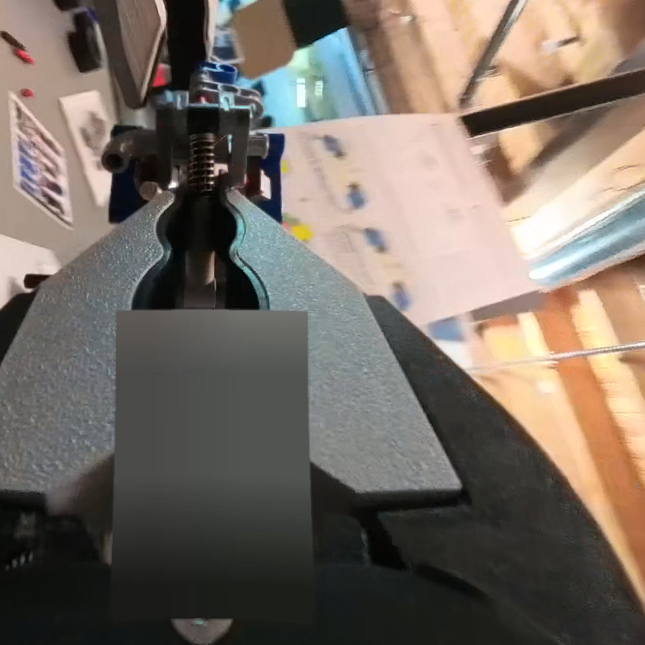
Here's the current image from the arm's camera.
What's the distance from my viewpoint to the sticker sheet at [40, 155], in millimetres? Roughly is fine.
approximately 346 mm

does the camera sit more than 2000 mm from point [534, 244]
True or false?
true

If I drew a straight line from the coil spring at [201, 162] to point [240, 54], how long would it be, in millimetres? Roughly is fine.
approximately 2248 mm

Can you tell how far point [383, 205] is from the camera, in millimetres? Roughly is fine.
approximately 684 mm

The assembly at [197, 120] is how far from the camera, in millimetres? Roughly is fine.
approximately 123 mm

Tell me the distance from the viewpoint to the coil spring at [201, 162]. (Unit: millimetres) Roughly is fine.
approximately 124 mm

Which has the lower depth value, point [20, 606] or point [570, 43]?
point [20, 606]

From the camera's viewpoint, is point [359, 218] closer in than point [1, 585]? True or false?
false

